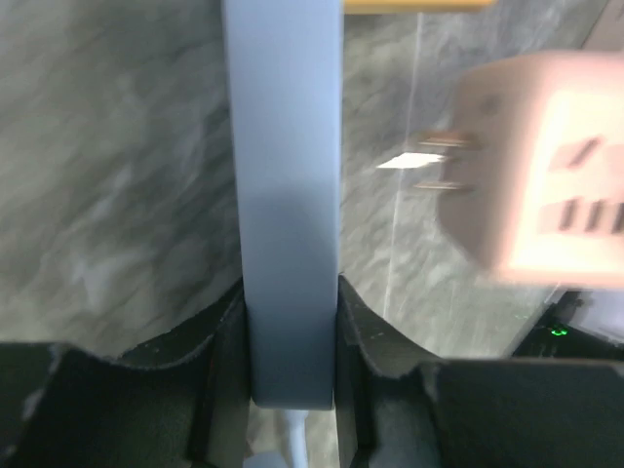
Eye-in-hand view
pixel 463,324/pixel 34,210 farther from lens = pixel 463,324
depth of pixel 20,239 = 3.9 in
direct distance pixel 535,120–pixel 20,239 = 5.5 in
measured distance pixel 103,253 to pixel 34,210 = 0.9 in
